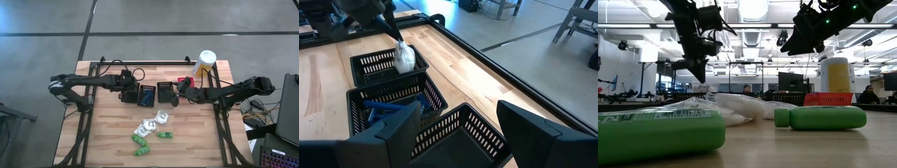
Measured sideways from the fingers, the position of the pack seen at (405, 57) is 10.7 centimetres to the left.
